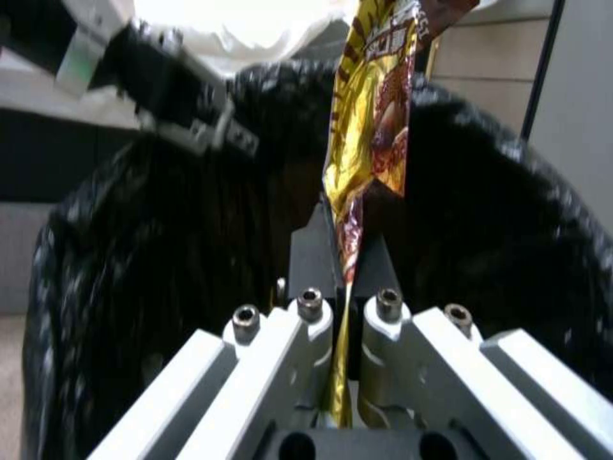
[request] Depth estimate for the spot at x=590, y=164, please. Use cm. Roughly is fine. Reply in plain English.
[reply] Roughly 77cm from the viewpoint.
[request] Depth estimate for the spot at x=183, y=60, please. Use cm. Roughly is fine. Reply in plain English.
[reply] Roughly 18cm from the viewpoint.
[request] Depth estimate for the spot at x=37, y=131, please. Use cm. Roughly is fine. Reply in plain English.
[reply] Roughly 54cm from the viewpoint.
[request] Depth estimate for the spot at x=539, y=250, please. Use cm. Roughly is fine. Reply in plain English.
[reply] Roughly 17cm from the viewpoint.
